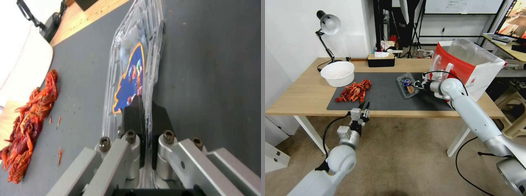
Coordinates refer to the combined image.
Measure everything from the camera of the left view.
So how far away from us is the labelled lid at pixel (130,81) in this picture? Round it.
Answer:
16 cm.
Looking at this photo, is pixel (202,17) farther from the camera than pixel (187,116)? (yes/no)
Answer:
Yes.
Depth estimate for pixel (199,133), please. Round it.
Answer:
14 cm.
Pixel (187,116) from the labelled lid at pixel (130,81), distance? Round it.
Answer:
7 cm.
Tell me the distance from the viewpoint to pixel (205,10). Round it.
Answer:
18 cm.
Estimate, in the real 3D scene, the distance from pixel (74,45) to pixel (43,148). Round it.
Answer:
23 cm.
How far from the camera would you say pixel (166,62) is? Round it.
Answer:
19 cm.
